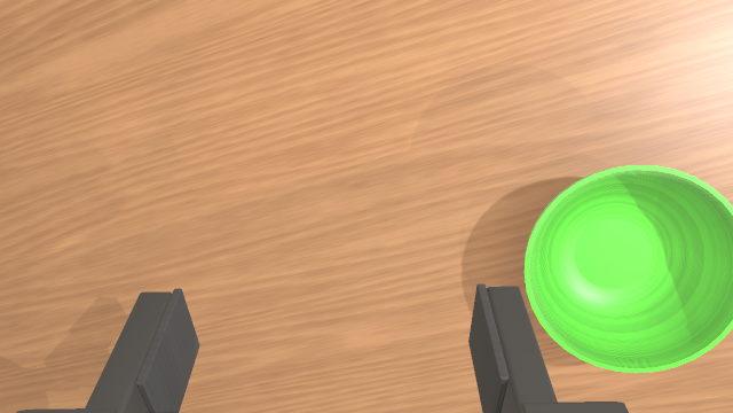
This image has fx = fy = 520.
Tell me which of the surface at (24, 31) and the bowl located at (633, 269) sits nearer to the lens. The nearer one is the bowl located at (633, 269).
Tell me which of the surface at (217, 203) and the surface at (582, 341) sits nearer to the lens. The nearer one is the surface at (582, 341).
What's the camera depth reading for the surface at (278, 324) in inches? Around 16.8 inches.
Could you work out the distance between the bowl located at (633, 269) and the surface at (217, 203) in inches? ~12.5 inches
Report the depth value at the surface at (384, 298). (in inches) 16.0 inches from the camera.
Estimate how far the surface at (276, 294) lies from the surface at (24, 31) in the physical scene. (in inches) It comes to 11.9 inches.
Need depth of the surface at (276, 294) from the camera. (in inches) 16.6 inches or so.
